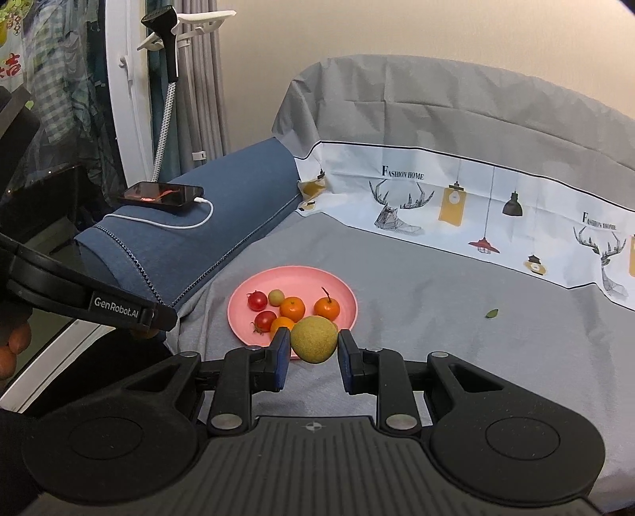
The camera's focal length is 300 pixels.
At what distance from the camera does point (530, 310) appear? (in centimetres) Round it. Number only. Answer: 44
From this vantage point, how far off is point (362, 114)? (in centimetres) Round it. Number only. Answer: 73
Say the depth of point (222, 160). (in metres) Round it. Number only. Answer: 0.65
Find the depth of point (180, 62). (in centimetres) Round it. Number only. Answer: 69
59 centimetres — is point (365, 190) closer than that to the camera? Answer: No
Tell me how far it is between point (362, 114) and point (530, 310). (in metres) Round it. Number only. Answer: 0.63
